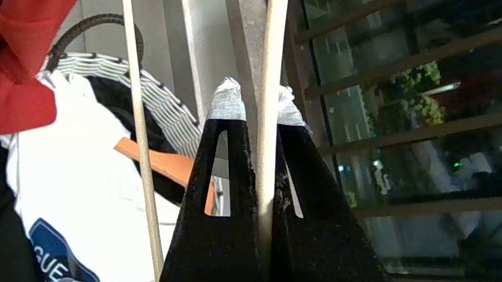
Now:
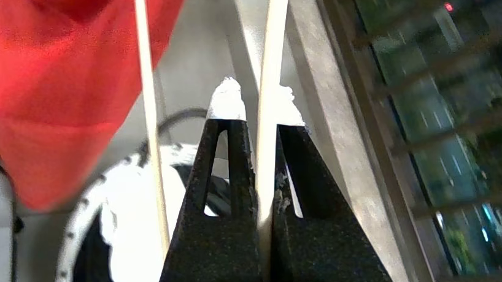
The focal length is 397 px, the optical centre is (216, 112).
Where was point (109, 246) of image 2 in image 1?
[8, 149]
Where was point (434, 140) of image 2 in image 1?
[341, 87]
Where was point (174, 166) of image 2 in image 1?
[87, 77]
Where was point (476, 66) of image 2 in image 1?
[383, 24]
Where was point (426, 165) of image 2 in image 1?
[333, 108]
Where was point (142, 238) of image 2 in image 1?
[44, 145]
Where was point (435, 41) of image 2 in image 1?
out of view
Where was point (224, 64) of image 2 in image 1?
out of view
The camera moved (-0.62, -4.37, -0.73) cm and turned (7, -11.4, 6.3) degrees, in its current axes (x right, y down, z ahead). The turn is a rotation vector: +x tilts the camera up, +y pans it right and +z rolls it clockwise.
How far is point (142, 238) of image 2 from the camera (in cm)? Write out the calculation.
Match in image 1: (44, 145)
Lens distortion: small
Corrected for the turn = (44, 145) rotated by (-7, 11.4, -6.3) degrees = (136, 205)
Shift in y = 205 - 238 = -33 px
Pixels from centre = 205 - 112 = 93 px
Depth = (focal length × move down - pixels from centre × move ahead) / shift = (397 × (-4.37) - 93 × (-0.73)) / (-33) = (-1734.89 - (-67.89)) / (-33) = -1667 / (-33) = 50.5 cm
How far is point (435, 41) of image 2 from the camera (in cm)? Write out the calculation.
Match in image 1: out of view, so can't triangulate
Depth by eye ≈ 75.0 cm
